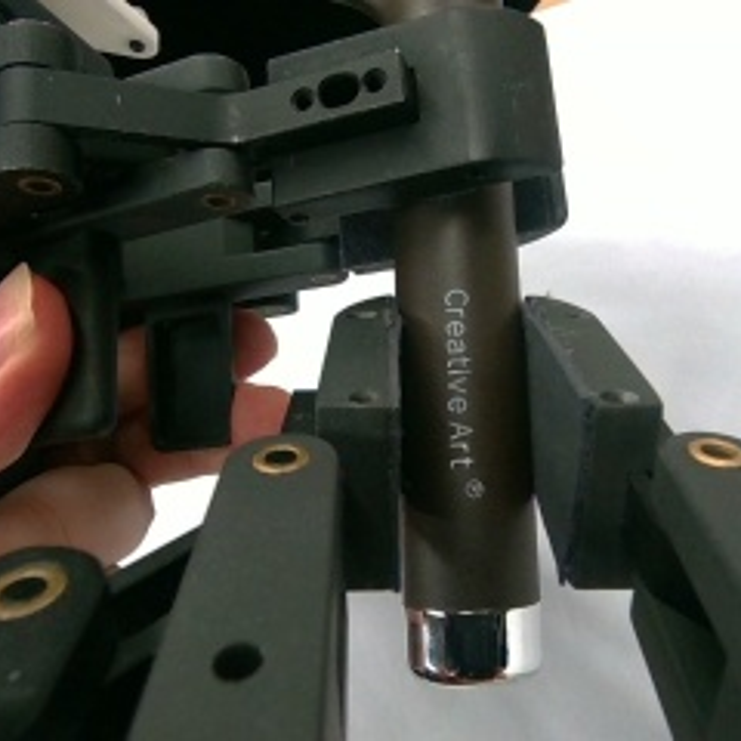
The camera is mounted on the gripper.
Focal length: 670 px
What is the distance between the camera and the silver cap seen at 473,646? Approximately 8.5cm.
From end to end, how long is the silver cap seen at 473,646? Approximately 1.7cm.
